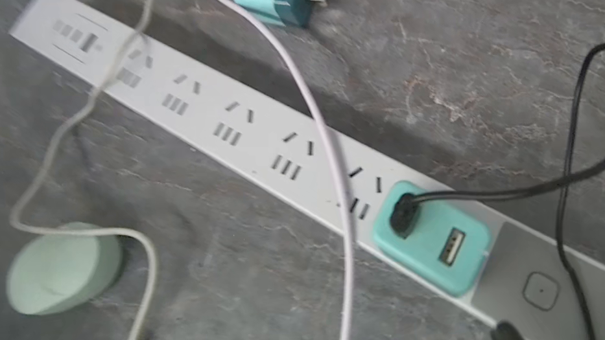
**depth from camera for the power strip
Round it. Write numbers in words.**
Twenty-three centimetres.

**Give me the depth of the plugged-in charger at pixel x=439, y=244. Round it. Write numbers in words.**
Eighteen centimetres.

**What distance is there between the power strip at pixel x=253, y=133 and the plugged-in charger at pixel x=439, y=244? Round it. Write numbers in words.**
Eleven centimetres.

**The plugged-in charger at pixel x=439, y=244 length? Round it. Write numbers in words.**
Five centimetres.

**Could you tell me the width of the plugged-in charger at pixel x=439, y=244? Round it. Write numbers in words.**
Three centimetres.

